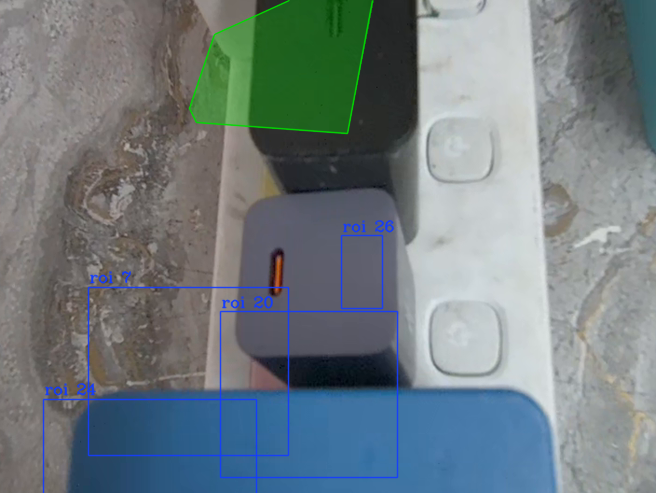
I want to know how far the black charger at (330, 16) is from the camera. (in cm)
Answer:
11.4
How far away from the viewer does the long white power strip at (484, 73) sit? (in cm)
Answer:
14.7
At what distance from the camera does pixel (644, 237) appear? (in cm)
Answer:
17.3
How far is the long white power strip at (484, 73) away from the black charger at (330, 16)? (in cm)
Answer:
5.0
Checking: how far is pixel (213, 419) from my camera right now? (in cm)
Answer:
8.2
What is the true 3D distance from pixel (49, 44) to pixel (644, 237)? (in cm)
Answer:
20.1
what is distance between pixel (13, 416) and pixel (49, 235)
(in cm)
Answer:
5.3
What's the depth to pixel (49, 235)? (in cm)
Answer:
20.2
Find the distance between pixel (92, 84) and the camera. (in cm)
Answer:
21.1
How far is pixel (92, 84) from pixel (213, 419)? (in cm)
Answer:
16.3
